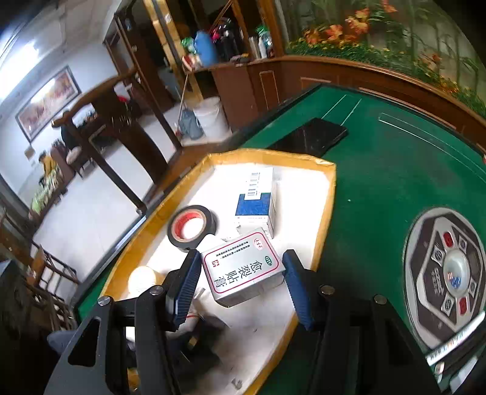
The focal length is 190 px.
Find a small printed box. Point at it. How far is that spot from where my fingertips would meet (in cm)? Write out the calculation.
Where the fingertips would meet: at (243, 256), depth ≈ 12.9 cm
Small printed box: at (242, 268), depth ≈ 10.7 cm
Forward = object depth − fingertip depth = 10.7 − 12.9 = -2.2 cm
Right of the fingertips ≈ -0.1 cm
Down from the fingertips ≈ 0.1 cm
Total distance = √(forward² + right² + down²) = √((-2.2)² + (-0.1)² + 0.1²) = 2.2 cm
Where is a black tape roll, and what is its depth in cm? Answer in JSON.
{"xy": [188, 213], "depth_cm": 22.6}
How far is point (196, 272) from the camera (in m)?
0.103
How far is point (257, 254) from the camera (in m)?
0.112
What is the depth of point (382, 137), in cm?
25.2
